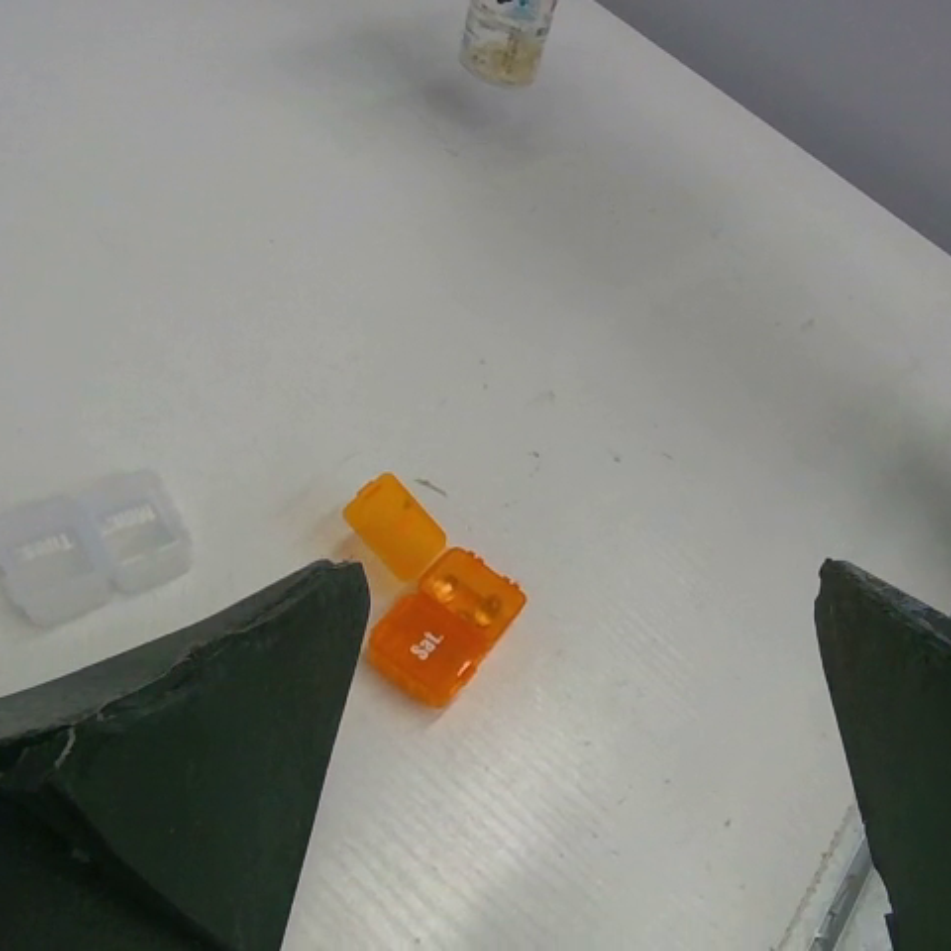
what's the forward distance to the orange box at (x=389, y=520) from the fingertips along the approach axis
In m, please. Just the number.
0.102
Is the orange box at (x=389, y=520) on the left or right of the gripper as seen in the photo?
left
